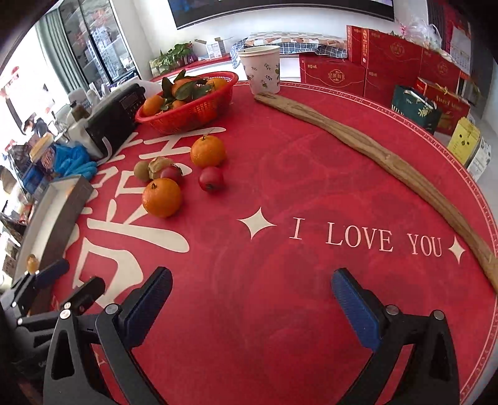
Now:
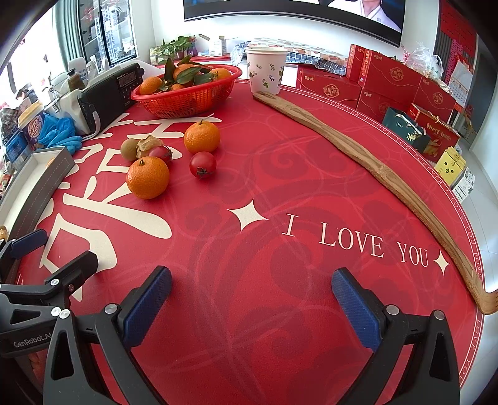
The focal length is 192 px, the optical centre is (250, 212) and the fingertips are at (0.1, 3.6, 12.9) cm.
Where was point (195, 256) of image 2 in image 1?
[211, 266]
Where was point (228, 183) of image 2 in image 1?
[236, 193]
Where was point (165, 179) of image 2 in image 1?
[177, 198]
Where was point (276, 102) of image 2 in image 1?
[277, 102]
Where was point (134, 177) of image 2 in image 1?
[149, 201]
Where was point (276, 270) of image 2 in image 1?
[285, 273]
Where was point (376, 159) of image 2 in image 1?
[382, 147]
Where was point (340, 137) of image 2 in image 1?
[344, 130]
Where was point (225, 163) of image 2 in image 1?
[232, 173]
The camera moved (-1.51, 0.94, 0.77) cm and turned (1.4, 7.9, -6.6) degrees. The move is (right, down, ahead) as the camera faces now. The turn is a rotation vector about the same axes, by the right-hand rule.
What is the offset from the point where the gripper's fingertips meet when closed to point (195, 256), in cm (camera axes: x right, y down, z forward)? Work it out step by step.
In image 1: (211, 266)
Lens distortion: small
With the camera's turn undone = (211, 266) rotated by (-1.4, -7.9, 6.6) degrees = (175, 267)
Parallax in x = 175 − 195 = -20 px
Pixels from centre = 175 − 250 = -75 px
Depth = (focal length × move right − pixels from centre × move ahead) ÷ parallax = (192 × (-1.51) − (-75) × 0.77) ÷ (-20) = (-289.92 − (-57.75)) ÷ (-20) = -232.17 ÷ (-20) = 11.6 cm
Right of the camera ≈ -3.5 cm
Down from the camera ≈ 2.8 cm
Offset = (right, down, depth) − fingertips = (-3.5, 2.8, 11.6) − (0.1, 3.6, 12.9) = (-3.6, -0.8, -1.3) cm
Between the fingers? maybe
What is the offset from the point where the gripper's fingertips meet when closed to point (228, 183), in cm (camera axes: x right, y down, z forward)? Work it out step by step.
In image 1: (236, 193)
Lens distortion: small
With the camera's turn undone = (236, 193) rotated by (-1.4, -7.9, 6.6) degrees = (211, 194)
Parallax in x = 211 − 228 = -17 px
Pixels from centre = 211 − 250 = -39 px
Depth = (focal length × move right − pixels from centre × move ahead) ÷ parallax = (192 × (-1.51) − (-39) × 0.77) ÷ (-17) = (-289.92 − (-30.03)) ÷ (-17) = -259.89 ÷ (-17) = 15.3 cm
Right of the camera = (x − centre x) × depth ÷ focal length = (228 − 250) × 15.3 ÷ 192 = -1.8 cm
Down from the camera = (y − centre y) × depth ÷ focal length = (183 − 212) × 15.3 ÷ 192 = -2.3 cm
Offset = (right, down, depth) − fingertips = (-1.8, -2.3, 15.3) − (0.1, 3.6, 12.9) = (-1.9, -5.9, 2.4) cm
Between the fingers? no
